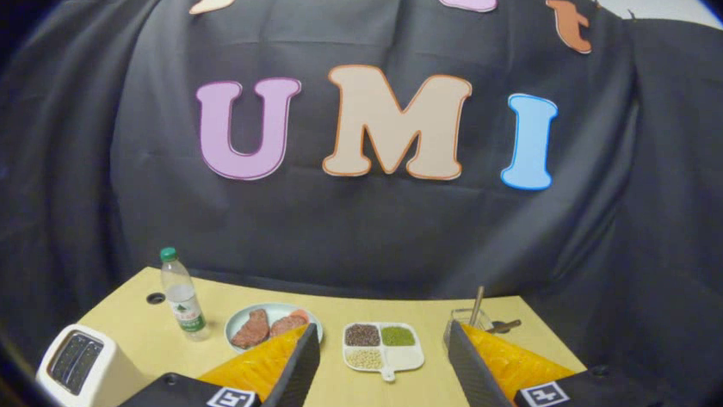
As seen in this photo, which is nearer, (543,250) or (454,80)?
(454,80)

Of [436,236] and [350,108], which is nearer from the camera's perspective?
[350,108]

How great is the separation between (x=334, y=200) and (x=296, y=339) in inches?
25.43

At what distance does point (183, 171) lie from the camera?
737mm

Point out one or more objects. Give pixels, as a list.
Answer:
- cream toaster [80, 369]
- water bottle [182, 305]

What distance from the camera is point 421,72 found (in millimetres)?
666

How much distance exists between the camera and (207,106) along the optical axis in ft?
2.283

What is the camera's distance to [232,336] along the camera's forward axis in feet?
1.602

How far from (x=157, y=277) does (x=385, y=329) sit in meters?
0.714

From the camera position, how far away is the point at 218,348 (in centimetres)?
45.6

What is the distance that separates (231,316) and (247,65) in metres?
0.758

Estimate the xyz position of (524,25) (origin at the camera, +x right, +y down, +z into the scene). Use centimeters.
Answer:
(49.4, -67.2, 60.9)

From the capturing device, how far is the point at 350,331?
0.548 m

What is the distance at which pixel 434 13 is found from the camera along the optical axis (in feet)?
2.044

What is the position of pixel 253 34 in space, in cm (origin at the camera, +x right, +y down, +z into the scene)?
(-33.2, -56.9, 64.1)

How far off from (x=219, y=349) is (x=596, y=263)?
46.52 inches

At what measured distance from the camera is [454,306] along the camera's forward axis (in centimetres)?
68.2

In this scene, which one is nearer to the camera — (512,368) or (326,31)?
(512,368)
